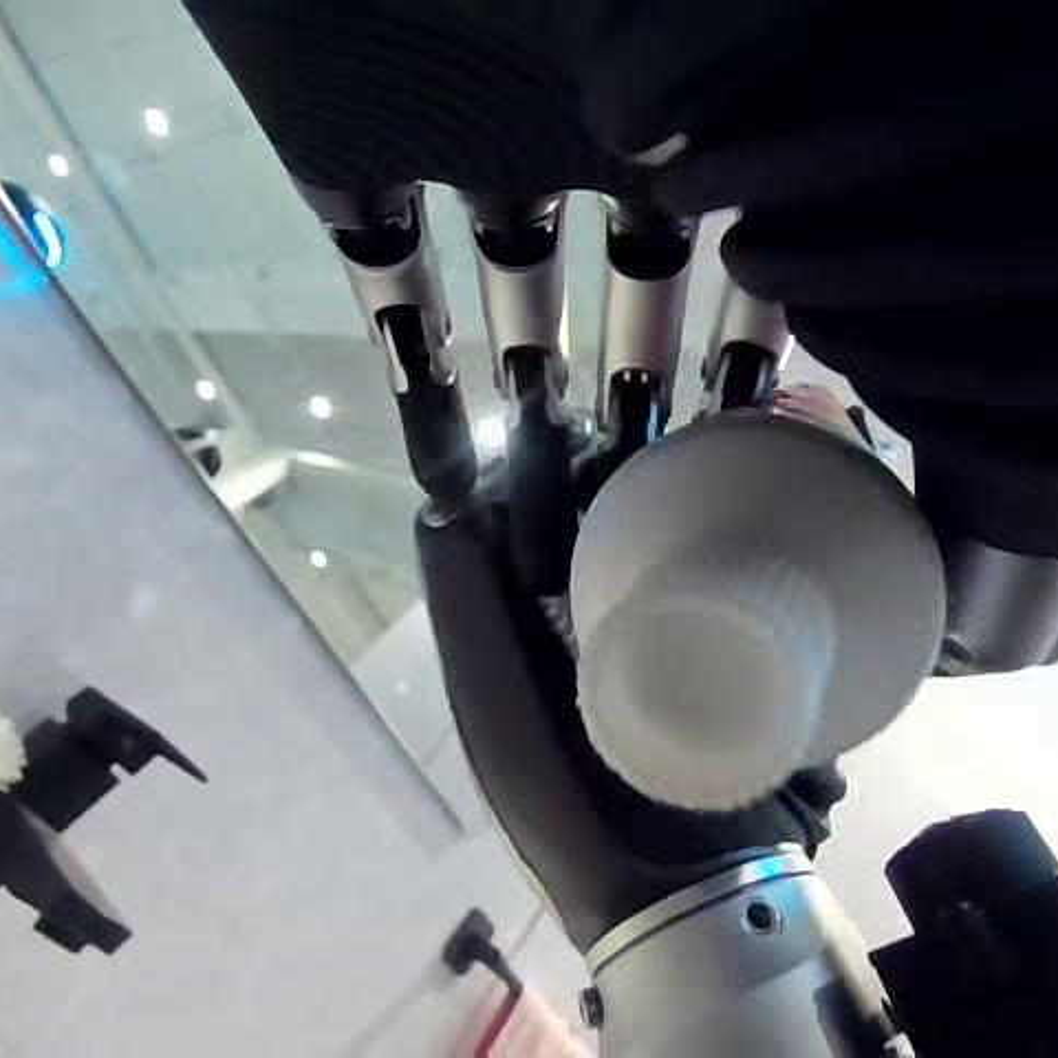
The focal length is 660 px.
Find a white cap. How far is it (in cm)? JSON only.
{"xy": [750, 607], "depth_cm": 7.0}
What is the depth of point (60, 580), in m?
0.356
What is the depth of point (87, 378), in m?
0.352
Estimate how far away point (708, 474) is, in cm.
7.4
